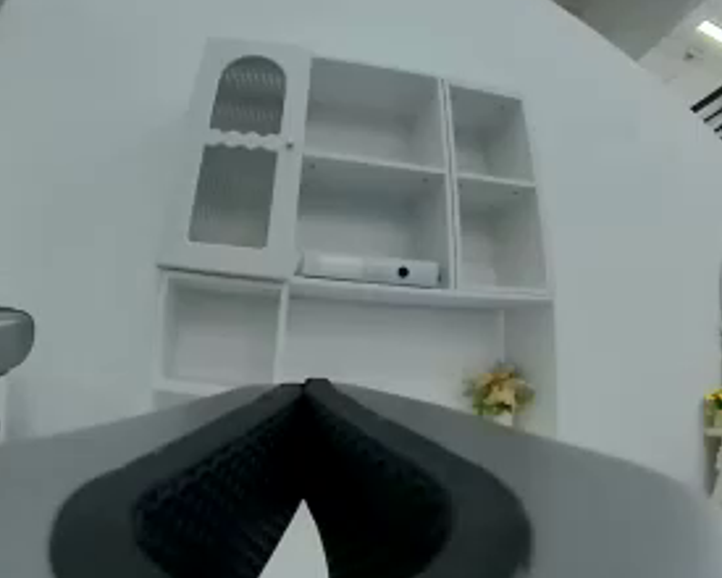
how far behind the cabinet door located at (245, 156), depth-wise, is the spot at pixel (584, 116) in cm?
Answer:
63.2
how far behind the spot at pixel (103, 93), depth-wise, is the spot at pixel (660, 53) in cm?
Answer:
276.6
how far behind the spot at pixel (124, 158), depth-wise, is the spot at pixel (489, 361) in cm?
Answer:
20.3
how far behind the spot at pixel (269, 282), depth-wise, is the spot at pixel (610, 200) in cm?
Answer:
59.9
